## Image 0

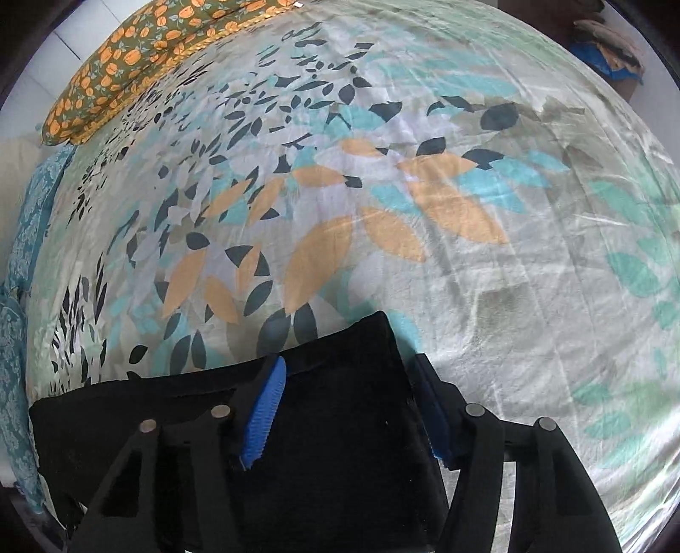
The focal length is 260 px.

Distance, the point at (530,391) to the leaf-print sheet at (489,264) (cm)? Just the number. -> 6.9
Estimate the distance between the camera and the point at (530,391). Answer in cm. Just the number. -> 9.7
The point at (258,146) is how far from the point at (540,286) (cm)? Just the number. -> 21.2
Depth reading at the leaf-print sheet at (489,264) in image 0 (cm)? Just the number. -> 11.7
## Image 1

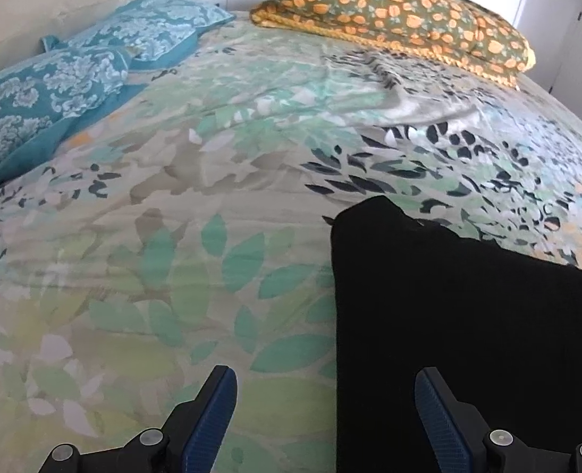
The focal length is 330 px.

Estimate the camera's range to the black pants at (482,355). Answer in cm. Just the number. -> 17.5
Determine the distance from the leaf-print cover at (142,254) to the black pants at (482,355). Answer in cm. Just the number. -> 26.9
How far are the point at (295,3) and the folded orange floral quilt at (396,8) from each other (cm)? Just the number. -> 29.9
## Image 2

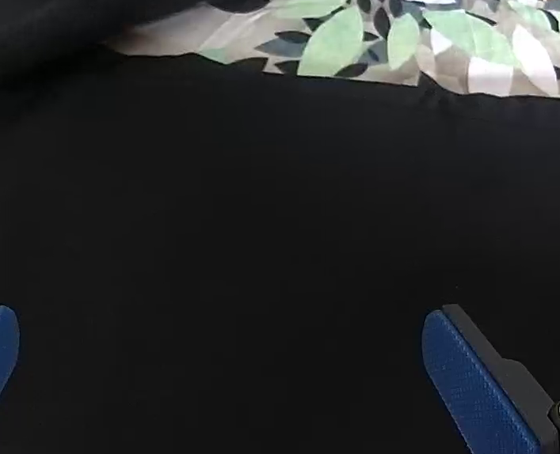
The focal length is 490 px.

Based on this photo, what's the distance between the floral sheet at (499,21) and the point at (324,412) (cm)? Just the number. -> 21.1
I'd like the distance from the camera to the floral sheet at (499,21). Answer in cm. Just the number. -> 22.7
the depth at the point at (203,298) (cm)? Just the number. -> 20.6
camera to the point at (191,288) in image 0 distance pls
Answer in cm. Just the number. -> 15.6
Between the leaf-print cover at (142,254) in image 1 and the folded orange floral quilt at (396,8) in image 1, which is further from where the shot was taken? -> folded orange floral quilt
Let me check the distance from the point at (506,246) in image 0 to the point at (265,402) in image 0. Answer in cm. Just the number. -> 13.4
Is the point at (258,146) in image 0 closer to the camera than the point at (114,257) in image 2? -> yes
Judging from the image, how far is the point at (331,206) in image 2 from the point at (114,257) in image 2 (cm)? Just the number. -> 10.0
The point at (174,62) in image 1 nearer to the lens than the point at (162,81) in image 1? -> no
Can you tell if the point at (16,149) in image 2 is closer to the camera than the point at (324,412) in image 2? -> no
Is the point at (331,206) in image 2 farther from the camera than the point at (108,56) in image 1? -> no
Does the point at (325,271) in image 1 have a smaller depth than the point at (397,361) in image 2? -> no
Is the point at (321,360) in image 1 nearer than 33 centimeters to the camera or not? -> yes
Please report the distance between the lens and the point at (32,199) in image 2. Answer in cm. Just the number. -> 22.5
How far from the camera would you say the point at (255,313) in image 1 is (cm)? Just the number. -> 21.9
